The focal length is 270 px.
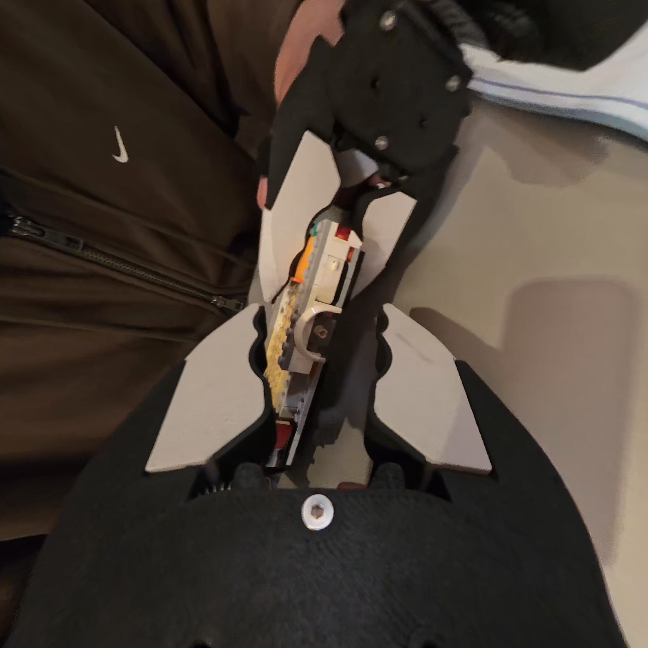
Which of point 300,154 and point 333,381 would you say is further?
point 333,381

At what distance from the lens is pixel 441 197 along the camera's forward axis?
18.9 centimetres

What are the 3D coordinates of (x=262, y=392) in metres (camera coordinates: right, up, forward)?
(-0.018, -0.020, 0.079)

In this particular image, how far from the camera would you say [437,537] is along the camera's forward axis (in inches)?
1.83

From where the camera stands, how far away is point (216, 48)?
0.250 m

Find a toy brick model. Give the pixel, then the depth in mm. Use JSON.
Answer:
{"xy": [315, 298], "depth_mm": 141}

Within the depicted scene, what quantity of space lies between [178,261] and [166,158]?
89 millimetres

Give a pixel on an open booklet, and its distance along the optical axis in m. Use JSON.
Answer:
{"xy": [578, 95], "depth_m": 0.140}

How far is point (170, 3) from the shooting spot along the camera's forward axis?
0.229 m

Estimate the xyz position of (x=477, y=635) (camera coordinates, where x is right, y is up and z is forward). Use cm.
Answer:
(2.1, -4.3, 3.7)

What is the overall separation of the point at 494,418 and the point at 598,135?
0.172 metres

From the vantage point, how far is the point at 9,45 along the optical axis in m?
0.174

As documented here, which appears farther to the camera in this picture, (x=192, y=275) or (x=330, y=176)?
(x=192, y=275)

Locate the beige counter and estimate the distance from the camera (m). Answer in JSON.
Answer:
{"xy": [525, 245], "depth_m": 0.151}

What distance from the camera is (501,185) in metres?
0.167

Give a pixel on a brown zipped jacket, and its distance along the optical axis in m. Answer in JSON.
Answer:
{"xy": [105, 210], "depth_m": 0.210}

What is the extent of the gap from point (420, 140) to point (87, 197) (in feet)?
0.782

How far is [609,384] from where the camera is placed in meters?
0.119

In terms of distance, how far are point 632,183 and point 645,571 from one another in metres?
0.164

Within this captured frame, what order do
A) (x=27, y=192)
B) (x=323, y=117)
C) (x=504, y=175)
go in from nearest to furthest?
(x=323, y=117), (x=504, y=175), (x=27, y=192)

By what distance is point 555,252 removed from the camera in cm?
14.2
